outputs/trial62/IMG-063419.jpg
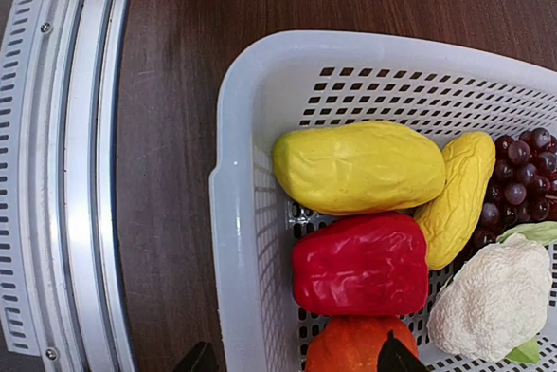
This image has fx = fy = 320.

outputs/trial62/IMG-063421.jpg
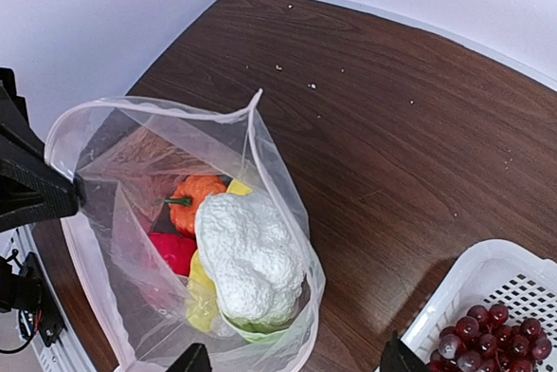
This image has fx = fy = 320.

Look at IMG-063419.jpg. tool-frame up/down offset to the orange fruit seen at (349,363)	3.0 inches down
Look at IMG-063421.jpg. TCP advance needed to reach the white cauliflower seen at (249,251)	4.8 inches
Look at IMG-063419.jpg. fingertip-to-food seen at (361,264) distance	3.7 inches
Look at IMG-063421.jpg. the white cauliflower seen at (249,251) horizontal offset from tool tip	1.2 inches left
